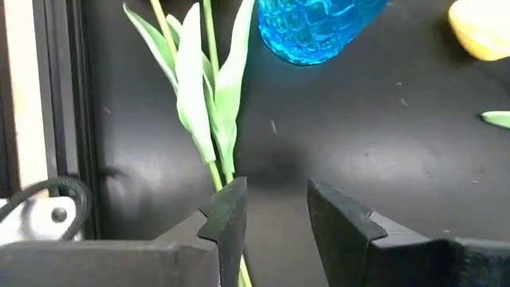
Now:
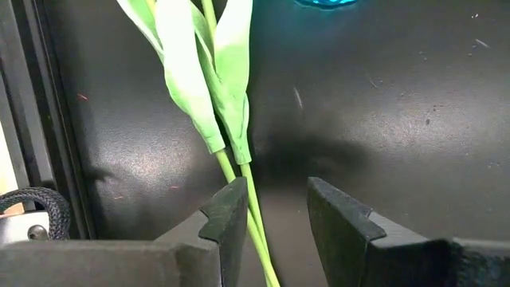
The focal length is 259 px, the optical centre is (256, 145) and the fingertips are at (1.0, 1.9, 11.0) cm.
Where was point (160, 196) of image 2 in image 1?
[159, 194]
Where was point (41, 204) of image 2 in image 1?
[71, 191]
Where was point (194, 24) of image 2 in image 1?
[202, 68]
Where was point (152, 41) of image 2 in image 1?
[171, 77]
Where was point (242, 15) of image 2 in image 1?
[238, 67]
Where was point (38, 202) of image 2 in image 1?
[68, 189]
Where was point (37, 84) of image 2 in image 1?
[75, 99]
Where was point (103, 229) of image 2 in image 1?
[108, 217]
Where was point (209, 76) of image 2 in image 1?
[209, 106]
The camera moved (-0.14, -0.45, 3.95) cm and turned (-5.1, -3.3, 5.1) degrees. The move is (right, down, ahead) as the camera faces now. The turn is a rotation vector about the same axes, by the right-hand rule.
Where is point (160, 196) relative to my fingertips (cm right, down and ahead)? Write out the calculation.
In image 1: (159, 194)
Lens distortion: small
Without the rotation = (159, 194) rotated by (5.1, 3.3, -5.1) degrees = (180, 177)
Parallax in x = 180 - 160 = 20 px
Pixels from centre = 180 - 256 = -76 px
Depth = (focal length · move right - pixels from centre · move ahead) / parallax = (259 · (-0.14) - (-76) · 3.95) / 20 = (-36.26 - (-300.2)) / 20 = 263.94 / 20 = 13.2 cm
Right of the camera = (x - centre x) · depth / focal length = (160 - 256) · 13.2 / 259 = -4.9 cm
Down from the camera = (y - centre y) · depth / focal length = (196 - 145) · 13.2 / 259 = 2.6 cm
Offset = (right, down, depth) - fingertips = (-4.9, 2.6, 13.2) - (1.0, 1.9, 11.0) = (-5.9, 0.7, 2.2) cm
If I closed now, would that point be between the fingertips? no
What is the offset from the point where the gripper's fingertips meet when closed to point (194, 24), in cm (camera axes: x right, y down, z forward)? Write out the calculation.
In image 1: (202, 68)
Lens distortion: small
Without the rotation = (202, 68) rotated by (5.1, 3.3, -5.1) degrees = (208, 48)
Parallax in y = 48 - 24 = 24 px
Pixels from centre = 48 - 145 = -97 px
Depth = (focal length · move down - pixels from centre · move ahead) / parallax = (259 · (-0.45) - (-97) · 3.95) / 24 = (-116.55 - (-383.15)) / 24 = 266.6 / 24 = 11.1 cm
Right of the camera = (x - centre x) · depth / focal length = (194 - 256) · 11.1 / 259 = -2.7 cm
Down from the camera = (y - centre y) · depth / focal length = (24 - 145) · 11.1 / 259 = -5.2 cm
Offset = (right, down, depth) - fingertips = (-2.7, -5.2, 11.1) - (1.0, 1.9, 11.0) = (-3.7, -7.1, 0.1) cm
If I closed now, would that point be between the fingertips? no
